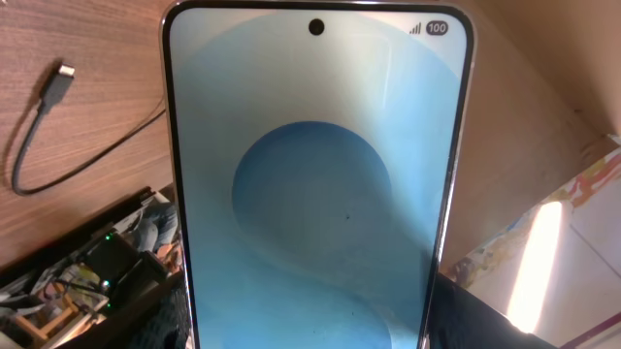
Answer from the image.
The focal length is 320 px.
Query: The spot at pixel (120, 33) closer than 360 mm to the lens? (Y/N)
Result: Y
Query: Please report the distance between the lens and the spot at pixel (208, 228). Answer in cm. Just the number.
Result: 8.3
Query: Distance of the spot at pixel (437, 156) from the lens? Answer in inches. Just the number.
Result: 3.1
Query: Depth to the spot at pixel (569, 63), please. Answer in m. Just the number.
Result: 0.692
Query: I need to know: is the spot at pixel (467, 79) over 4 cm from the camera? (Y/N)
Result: Y
